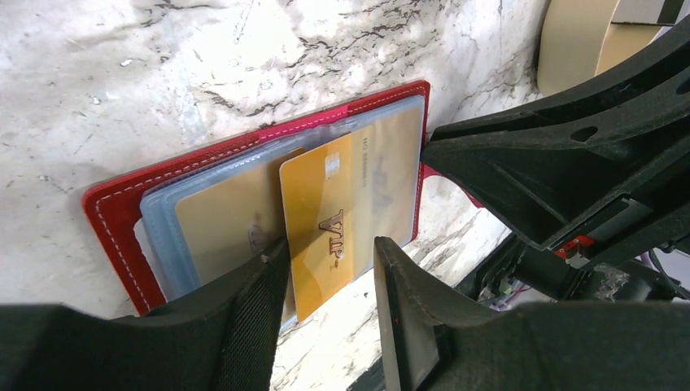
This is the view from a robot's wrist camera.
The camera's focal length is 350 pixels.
Tell me the distance from the viewpoint to pixel (140, 131). I need it in centimetres.
10.4
Is pixel (207, 216) less than 20 centimeters from the camera?
Yes.
Please compute the straight-line distance between pixel (485, 172) and pixel (396, 191). I need it in centimetres.
4.7
Based on this photo, what's the distance between pixel (522, 140) and pixel (207, 216) (centimetres)?
13.4
